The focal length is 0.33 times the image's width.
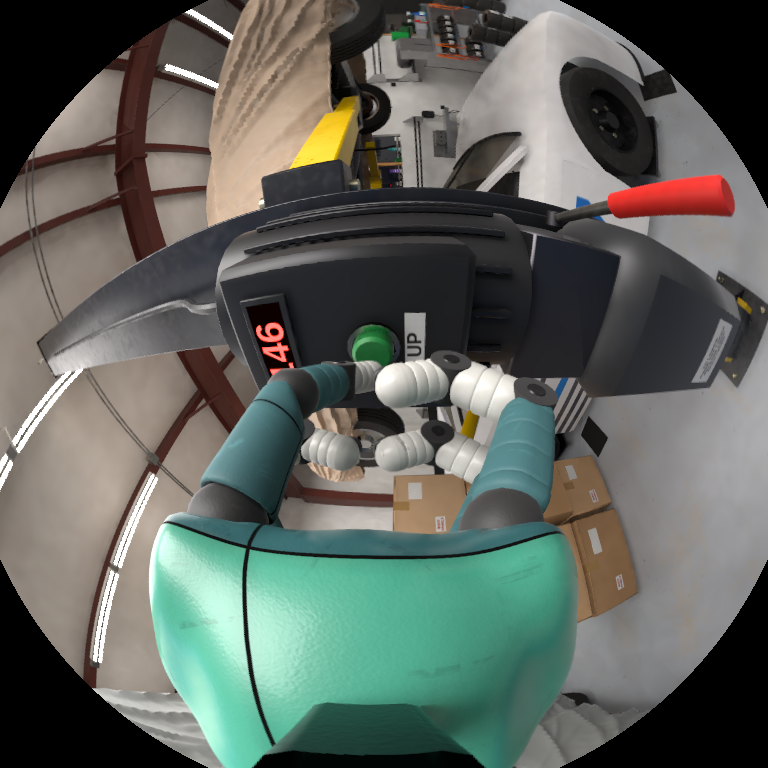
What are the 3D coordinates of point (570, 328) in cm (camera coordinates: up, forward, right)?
(5.1, 18.8, 17.3)

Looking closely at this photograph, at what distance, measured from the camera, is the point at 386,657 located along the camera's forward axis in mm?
16

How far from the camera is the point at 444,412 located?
1943mm

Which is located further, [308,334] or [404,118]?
[404,118]

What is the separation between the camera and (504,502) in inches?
1.65

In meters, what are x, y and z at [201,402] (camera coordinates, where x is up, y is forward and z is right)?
(-0.286, 3.226, -2.821)

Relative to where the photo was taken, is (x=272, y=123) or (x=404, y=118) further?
(x=404, y=118)

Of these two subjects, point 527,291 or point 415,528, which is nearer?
point 527,291

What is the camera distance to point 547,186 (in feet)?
2.35

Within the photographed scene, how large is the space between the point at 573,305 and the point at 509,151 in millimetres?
1444

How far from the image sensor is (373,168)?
6.002 ft

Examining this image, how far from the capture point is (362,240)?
0.14 metres

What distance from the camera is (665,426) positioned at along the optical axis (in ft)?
2.62

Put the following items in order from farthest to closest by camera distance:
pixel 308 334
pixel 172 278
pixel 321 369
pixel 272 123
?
1. pixel 272 123
2. pixel 172 278
3. pixel 308 334
4. pixel 321 369

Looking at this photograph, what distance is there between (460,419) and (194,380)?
346.8 centimetres

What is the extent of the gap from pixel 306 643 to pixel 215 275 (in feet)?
1.52

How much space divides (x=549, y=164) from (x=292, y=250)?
50.33 inches

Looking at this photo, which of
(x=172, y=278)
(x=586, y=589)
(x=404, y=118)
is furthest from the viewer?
(x=404, y=118)

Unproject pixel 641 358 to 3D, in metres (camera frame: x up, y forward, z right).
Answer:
(0.026, 0.165, 0.265)

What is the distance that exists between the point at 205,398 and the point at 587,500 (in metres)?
4.51

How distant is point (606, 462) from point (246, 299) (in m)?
2.21

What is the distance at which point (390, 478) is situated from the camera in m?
5.47

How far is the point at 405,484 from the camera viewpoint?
1567 mm
